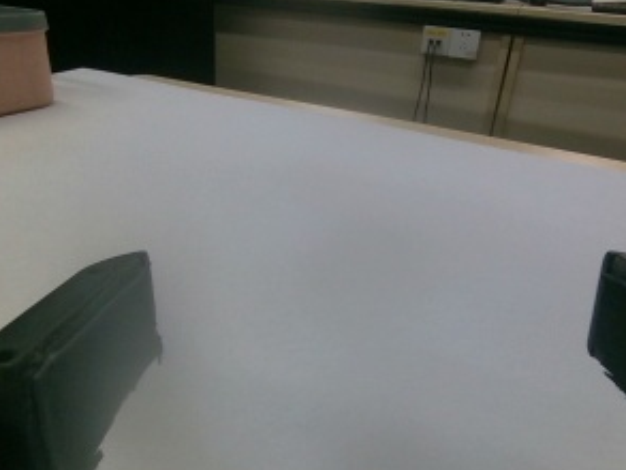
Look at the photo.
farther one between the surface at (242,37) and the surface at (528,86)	surface at (242,37)
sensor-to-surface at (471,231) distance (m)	0.29
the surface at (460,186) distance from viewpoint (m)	0.34
